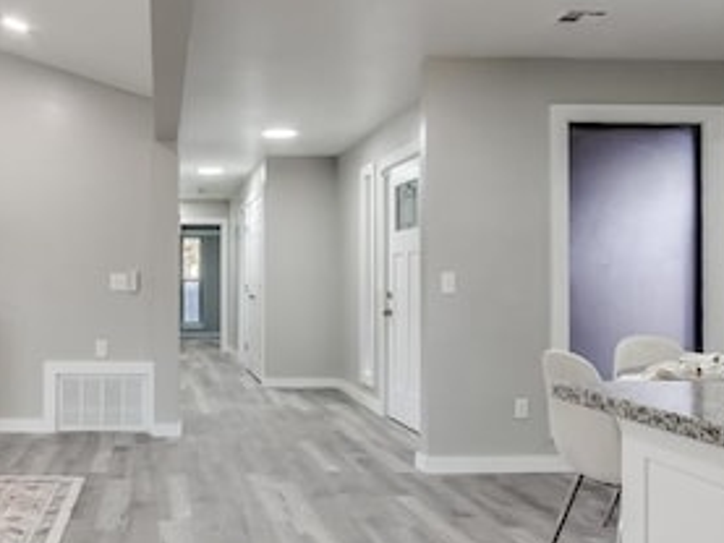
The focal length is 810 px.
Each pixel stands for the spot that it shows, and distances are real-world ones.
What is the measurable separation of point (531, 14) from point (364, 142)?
10.9ft

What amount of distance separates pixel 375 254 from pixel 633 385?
17.2ft

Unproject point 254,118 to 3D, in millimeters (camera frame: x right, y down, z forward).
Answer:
(-814, -1140, 6023)

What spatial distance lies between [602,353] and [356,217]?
2.89 m

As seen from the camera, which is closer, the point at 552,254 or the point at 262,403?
the point at 552,254

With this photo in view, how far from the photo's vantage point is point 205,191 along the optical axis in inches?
432

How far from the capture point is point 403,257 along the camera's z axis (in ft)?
20.2

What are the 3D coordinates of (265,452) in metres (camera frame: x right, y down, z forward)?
(-0.63, 1.14, 5.14)

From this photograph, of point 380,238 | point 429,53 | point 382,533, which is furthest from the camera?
point 380,238

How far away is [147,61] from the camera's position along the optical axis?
15.3 feet

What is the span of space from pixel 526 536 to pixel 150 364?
286 centimetres

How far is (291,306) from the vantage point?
8.15 m

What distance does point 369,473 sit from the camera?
467 cm

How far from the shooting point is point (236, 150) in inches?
294

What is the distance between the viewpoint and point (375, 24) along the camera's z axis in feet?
12.9

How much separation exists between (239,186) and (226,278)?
74.0 inches

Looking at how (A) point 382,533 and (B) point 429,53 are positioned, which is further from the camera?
(B) point 429,53

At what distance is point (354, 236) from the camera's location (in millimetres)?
7501

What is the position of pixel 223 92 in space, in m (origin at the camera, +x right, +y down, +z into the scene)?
(-0.89, -1.14, 5.11)

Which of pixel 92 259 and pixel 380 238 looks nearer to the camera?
pixel 92 259

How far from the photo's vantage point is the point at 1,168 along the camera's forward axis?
5.31m

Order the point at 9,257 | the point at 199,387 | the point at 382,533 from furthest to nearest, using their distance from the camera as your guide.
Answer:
the point at 199,387 > the point at 9,257 > the point at 382,533

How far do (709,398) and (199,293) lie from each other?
1299 centimetres
